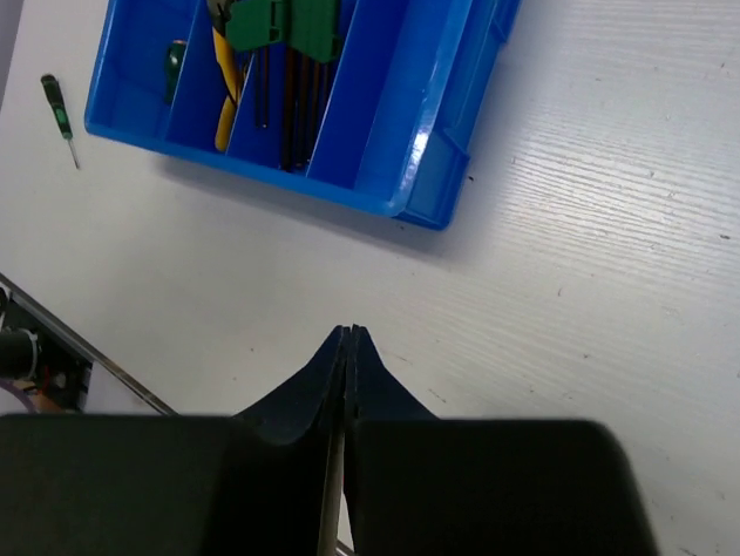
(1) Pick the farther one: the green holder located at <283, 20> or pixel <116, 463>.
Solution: green holder located at <283, 20>
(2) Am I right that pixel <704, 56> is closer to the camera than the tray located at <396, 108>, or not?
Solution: Yes.
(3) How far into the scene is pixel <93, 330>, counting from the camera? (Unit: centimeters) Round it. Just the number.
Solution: 55
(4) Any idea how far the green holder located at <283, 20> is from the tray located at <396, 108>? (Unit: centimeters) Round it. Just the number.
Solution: 10
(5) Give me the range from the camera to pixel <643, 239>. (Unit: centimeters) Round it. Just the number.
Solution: 27
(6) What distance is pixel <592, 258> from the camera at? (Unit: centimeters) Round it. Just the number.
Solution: 28
